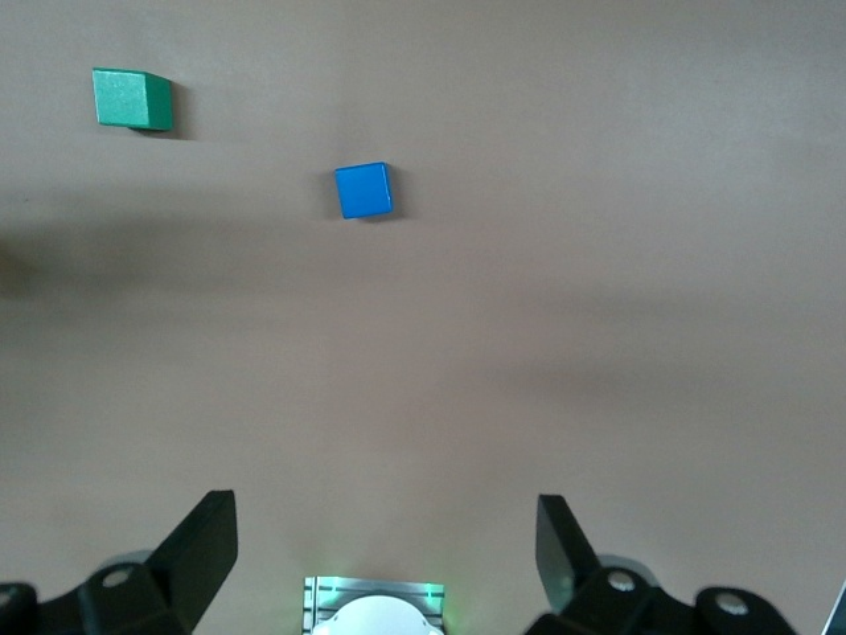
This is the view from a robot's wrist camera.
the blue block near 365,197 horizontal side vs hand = left
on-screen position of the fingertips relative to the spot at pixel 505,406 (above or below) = below
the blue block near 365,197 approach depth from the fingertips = 36.6 cm
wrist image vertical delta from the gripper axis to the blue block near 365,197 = up 14.0 cm
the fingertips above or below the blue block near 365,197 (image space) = below
